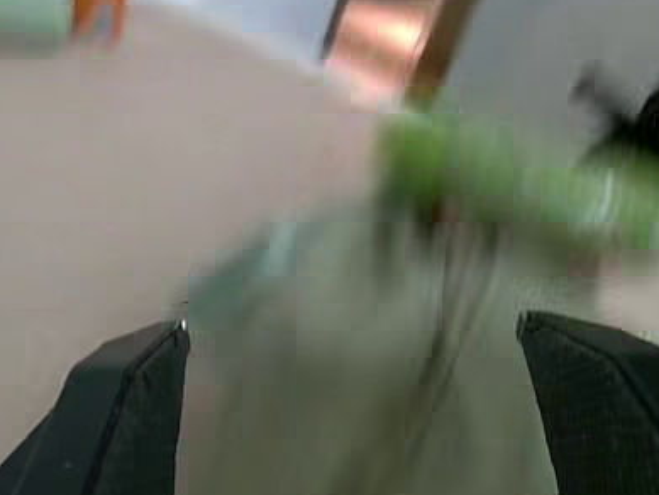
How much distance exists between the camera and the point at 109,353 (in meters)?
0.081

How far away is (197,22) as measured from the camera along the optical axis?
2.762 feet

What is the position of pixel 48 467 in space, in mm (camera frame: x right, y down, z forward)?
(-27, 21, 61)

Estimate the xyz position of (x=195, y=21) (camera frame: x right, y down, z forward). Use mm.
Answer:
(-167, -280, 846)

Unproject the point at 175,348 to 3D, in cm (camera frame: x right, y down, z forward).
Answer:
(-2.2, 1.4, 9.3)

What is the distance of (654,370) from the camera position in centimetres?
7.6

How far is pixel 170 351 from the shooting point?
89mm

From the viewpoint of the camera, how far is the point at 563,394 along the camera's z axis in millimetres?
89

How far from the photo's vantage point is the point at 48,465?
61mm

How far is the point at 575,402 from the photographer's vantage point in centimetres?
8.5

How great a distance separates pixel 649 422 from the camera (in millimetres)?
68

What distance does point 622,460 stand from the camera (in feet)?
0.237

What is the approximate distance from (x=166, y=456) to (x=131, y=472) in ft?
0.045
